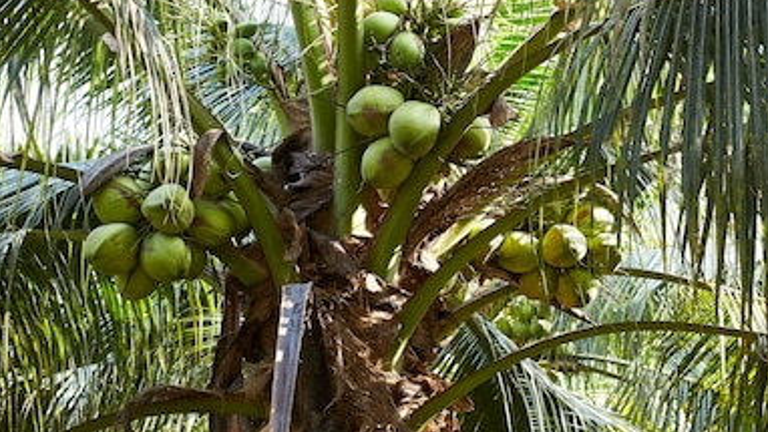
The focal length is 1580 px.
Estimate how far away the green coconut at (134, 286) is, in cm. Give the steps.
Endpoints: (123, 298), (156, 281)
True size ≈ 7.2 cm
Apparent size = √((156 - 123)² + (298 - 281)²) = 37 px
Depth = focal length × true size / apparent size = 1580 × 7.2 / 37 = 307.5 cm
